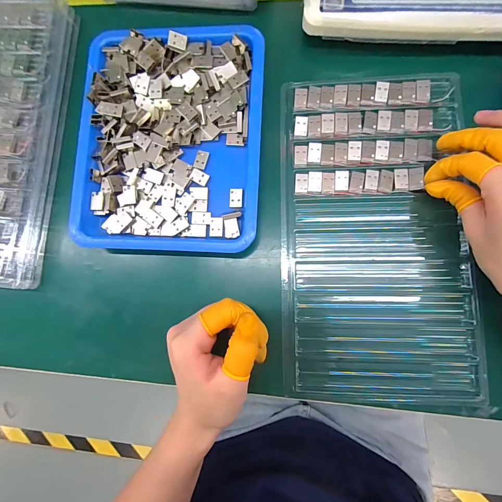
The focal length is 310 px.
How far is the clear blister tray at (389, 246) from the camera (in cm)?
27.8
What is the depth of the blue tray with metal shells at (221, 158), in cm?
29.3
